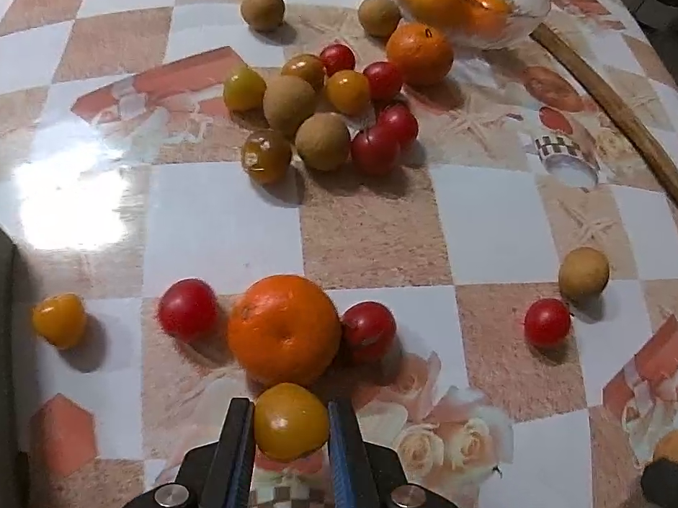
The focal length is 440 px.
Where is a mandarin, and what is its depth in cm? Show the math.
Pixel: (285, 329)
Edge pixels: (246, 292), (323, 370)
Span in pixels = sqrt((323 - 246)^2 + (370 - 292)^2) = 110 px
True span: about 3.6 cm
Distance from the camera = focal length * true span / span in pixels = 440 * 3.6 / 110 = 14.4 cm
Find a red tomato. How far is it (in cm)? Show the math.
Pixel: (189, 307)
Edge pixels: (159, 323), (214, 295)
Span in pixels = sqrt((214 - 159)^2 + (323 - 295)^2) = 62 px
True span: about 2.2 cm
Distance from the camera = focal length * true span / span in pixels = 440 * 2.2 / 62 = 15.6 cm
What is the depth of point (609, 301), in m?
0.191
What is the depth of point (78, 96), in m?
0.199
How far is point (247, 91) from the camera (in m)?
0.189
